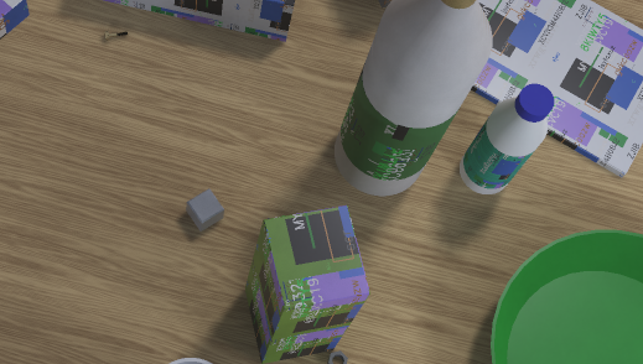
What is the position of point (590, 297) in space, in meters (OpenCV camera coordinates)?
(0.251, 0.109, 1.039)

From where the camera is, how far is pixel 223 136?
105.2 cm

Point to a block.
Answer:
(205, 209)

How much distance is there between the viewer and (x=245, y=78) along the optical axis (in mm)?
1079

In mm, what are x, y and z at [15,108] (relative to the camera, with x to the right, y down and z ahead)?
(-292, -71, 1033)

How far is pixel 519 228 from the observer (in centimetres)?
106.0

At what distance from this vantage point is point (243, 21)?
1078mm

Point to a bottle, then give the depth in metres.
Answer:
(414, 81), 0.840 metres

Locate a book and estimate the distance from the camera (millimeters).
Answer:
(575, 61), 1127 millimeters

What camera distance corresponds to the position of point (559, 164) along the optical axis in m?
1.091

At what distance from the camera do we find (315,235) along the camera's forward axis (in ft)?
2.717

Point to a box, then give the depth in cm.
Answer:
[305,282], 81.3 cm

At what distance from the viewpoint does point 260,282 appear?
89.5cm

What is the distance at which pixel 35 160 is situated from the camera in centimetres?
101.6

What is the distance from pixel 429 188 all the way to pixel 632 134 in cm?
21.4

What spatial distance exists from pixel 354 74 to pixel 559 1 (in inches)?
9.11
